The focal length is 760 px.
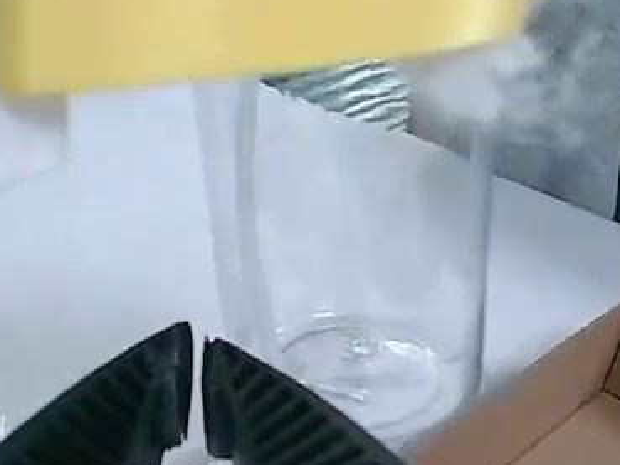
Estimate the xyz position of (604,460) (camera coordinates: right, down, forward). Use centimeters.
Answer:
(12.2, 9.6, 32.7)

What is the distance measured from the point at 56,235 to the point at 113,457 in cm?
37.4

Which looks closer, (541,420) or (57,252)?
(541,420)

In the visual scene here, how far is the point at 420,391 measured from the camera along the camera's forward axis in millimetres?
362

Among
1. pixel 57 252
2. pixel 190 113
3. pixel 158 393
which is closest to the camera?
pixel 158 393

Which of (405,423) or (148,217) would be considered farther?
(148,217)

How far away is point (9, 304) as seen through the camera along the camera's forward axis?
38.2cm

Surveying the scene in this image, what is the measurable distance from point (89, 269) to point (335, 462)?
13.54 inches

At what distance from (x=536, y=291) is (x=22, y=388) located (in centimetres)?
29.9

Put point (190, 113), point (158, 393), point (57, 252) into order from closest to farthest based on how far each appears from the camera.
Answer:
point (158, 393), point (57, 252), point (190, 113)

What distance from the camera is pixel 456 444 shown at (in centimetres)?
27.4

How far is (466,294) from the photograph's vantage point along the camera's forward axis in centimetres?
44.9

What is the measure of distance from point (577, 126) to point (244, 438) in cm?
48.0

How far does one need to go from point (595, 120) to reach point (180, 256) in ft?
0.958

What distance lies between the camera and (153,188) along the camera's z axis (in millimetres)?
522

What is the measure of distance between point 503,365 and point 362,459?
0.307 metres

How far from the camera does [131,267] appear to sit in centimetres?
42.7

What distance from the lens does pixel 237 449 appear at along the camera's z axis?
109 millimetres

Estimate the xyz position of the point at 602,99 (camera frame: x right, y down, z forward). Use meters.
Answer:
(0.191, -0.087, 0.521)

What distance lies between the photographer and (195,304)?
1.323ft

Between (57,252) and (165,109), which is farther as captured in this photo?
(165,109)

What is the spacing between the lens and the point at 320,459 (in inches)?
4.02

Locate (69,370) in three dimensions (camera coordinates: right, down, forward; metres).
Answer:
(-0.112, 0.064, 0.345)
